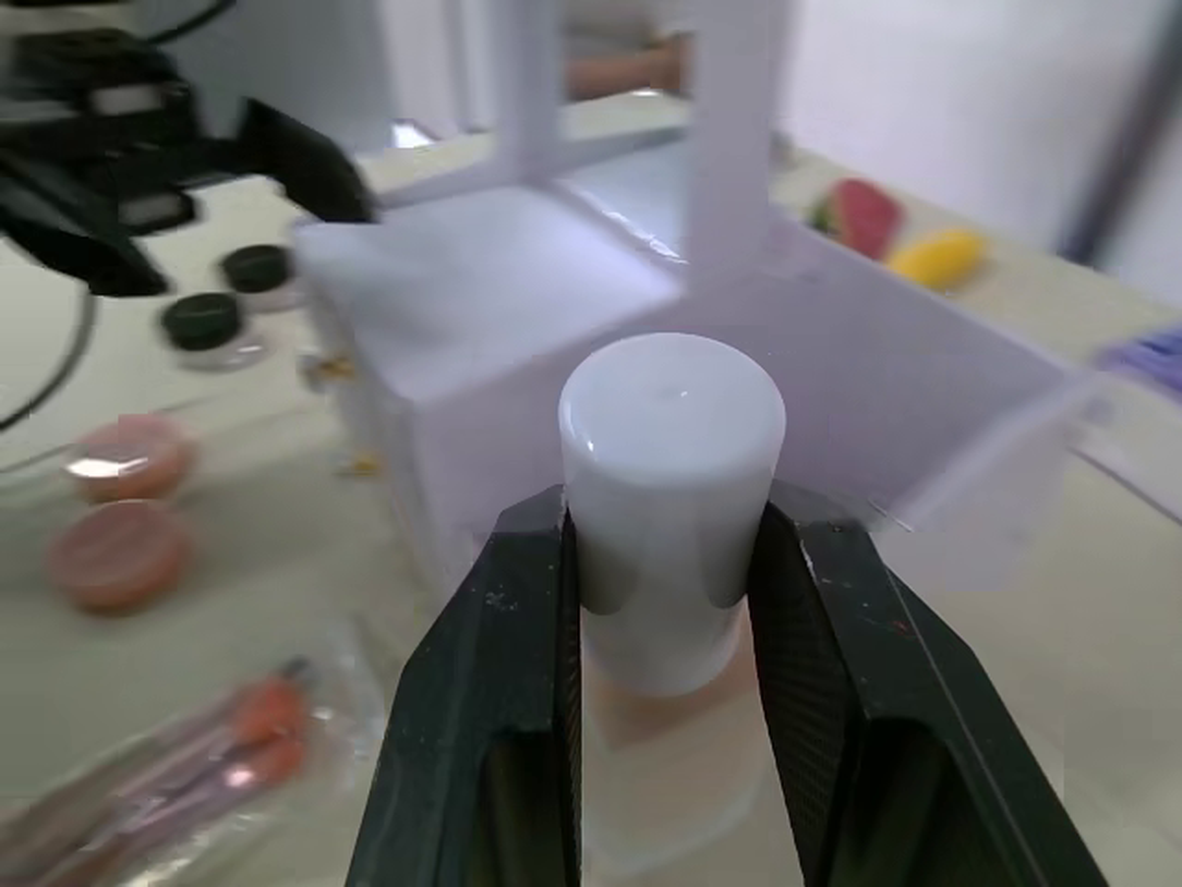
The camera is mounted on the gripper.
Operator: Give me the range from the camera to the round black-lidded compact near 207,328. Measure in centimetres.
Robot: about 44.8 centimetres
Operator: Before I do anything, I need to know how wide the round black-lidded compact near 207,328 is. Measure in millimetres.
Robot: about 47 millimetres
